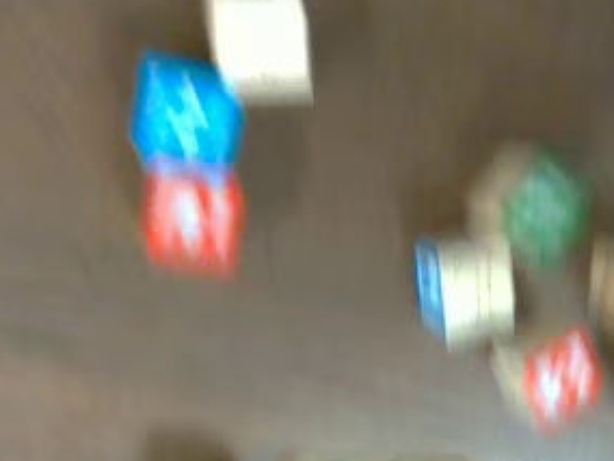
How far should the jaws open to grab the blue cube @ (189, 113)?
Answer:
3.6 centimeters.
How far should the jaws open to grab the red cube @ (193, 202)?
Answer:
3.2 centimeters.
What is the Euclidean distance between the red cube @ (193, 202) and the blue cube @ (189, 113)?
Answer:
3.0 centimeters.
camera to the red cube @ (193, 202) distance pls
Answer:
24.1 centimeters.
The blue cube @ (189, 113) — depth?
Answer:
23.5 centimeters.
